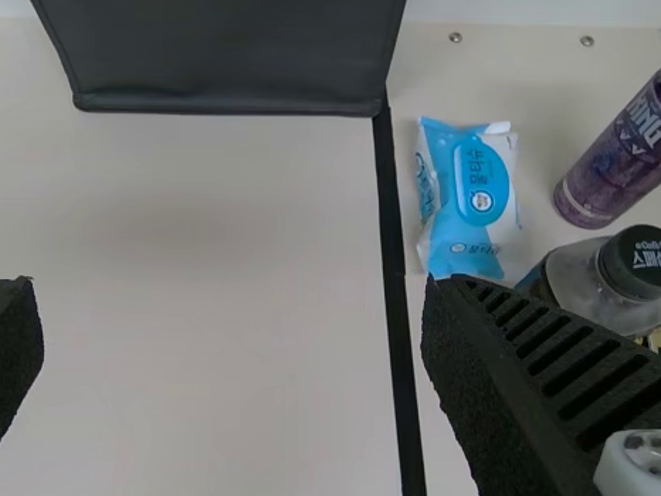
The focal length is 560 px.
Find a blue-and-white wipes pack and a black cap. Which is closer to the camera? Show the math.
Blue-and-white wipes pack: pixel (464, 163), depth ≈ 44.6 cm
Black cap: pixel (644, 262), depth ≈ 29.3 cm
Depths: 29.3 < 44.6
Closer: black cap
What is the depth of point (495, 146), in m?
0.460
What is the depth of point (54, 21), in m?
0.447
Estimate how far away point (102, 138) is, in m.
0.529
